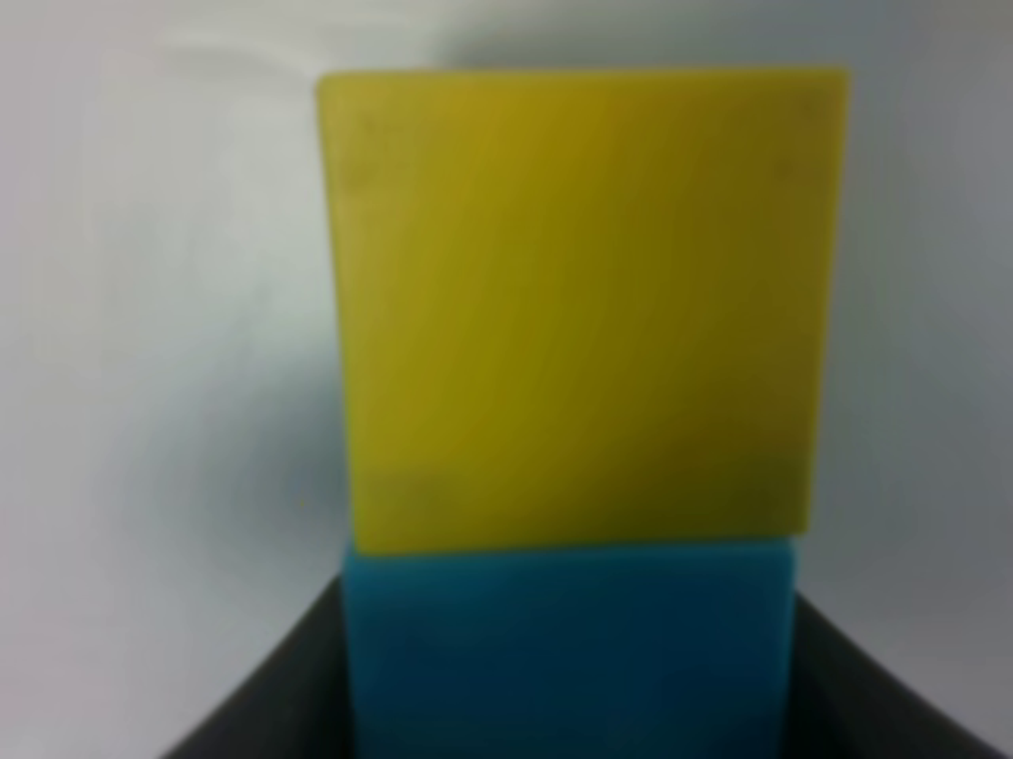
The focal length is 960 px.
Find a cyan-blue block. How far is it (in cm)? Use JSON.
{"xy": [570, 649], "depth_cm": 9.8}
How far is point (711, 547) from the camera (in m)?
0.097
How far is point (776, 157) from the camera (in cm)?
8.8
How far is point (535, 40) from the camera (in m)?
0.133
